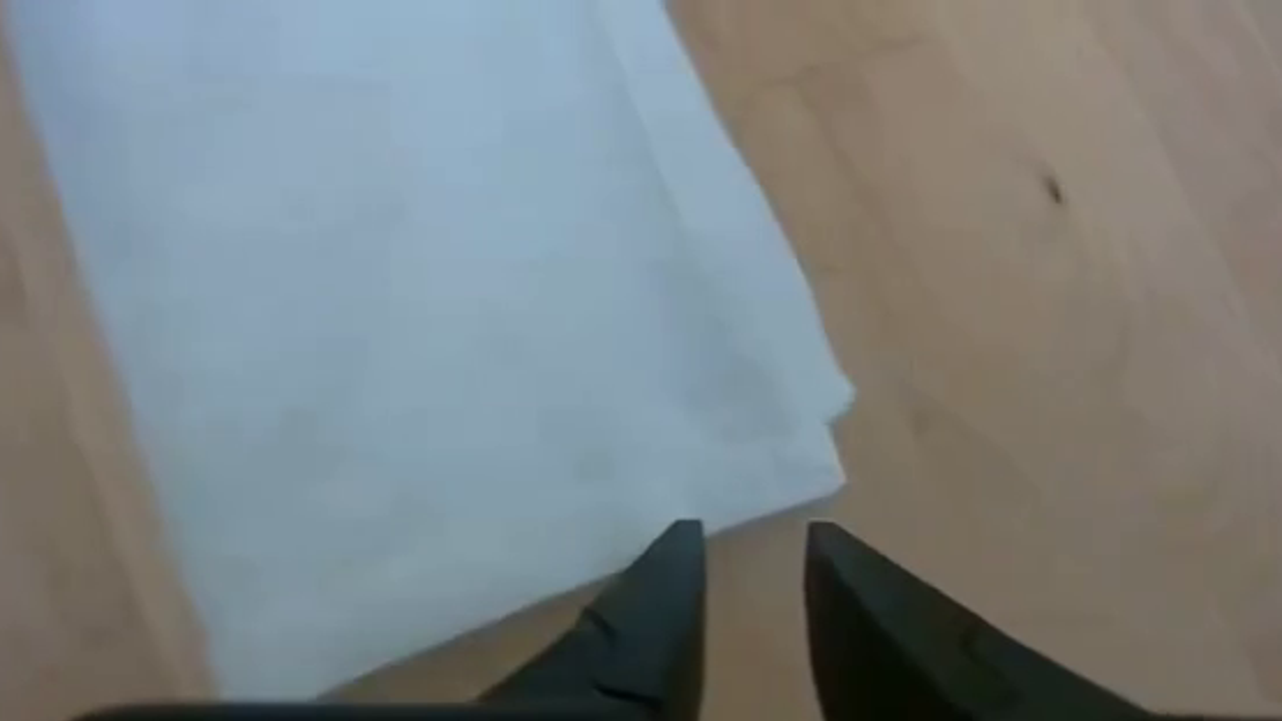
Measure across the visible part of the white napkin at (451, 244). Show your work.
Physical span ≈ 12.1 cm
Edge pixels: (118, 364), (729, 145)
Span in the image = √((729 − 118)² + (364 − 145)²) = 649 px
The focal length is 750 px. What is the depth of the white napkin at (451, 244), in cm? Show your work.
Distance from the camera = focal length × physical span / span in the image = 750 × 12.1 / 649 = 14.0 cm
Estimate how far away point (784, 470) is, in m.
0.145
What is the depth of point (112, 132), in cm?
13.7
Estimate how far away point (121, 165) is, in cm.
13.6
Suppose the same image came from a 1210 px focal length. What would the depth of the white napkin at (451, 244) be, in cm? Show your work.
Distance from the camera = focal length × physical span / span in the image = 1210 × 12.1 / 649 = 22.6 cm
